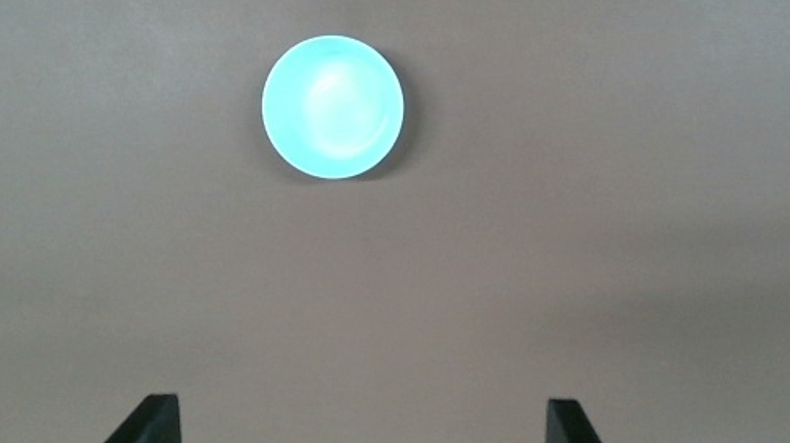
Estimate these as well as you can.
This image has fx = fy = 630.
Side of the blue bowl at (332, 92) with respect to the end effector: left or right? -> That's left.
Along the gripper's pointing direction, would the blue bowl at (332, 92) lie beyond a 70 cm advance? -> No.
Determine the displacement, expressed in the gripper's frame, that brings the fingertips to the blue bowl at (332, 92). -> You'd move 5.5 cm left, 9.6 cm up and 41.5 cm forward.
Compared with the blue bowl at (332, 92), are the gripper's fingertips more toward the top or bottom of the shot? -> The gripper's fingertips are nearer the bottom of the shot than the blue bowl at (332, 92).
